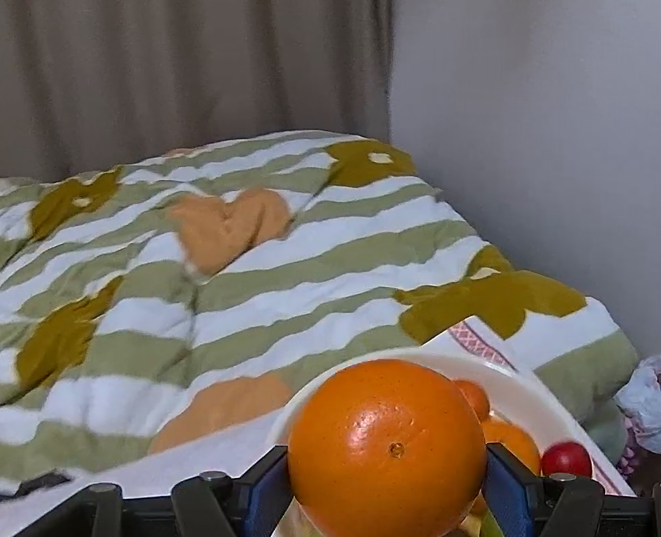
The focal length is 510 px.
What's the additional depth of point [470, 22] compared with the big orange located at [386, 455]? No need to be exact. 817 mm.
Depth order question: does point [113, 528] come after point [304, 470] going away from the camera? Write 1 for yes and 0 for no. 0
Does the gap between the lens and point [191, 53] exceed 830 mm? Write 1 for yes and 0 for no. 1
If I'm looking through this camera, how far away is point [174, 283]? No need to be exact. That's 726 mm.
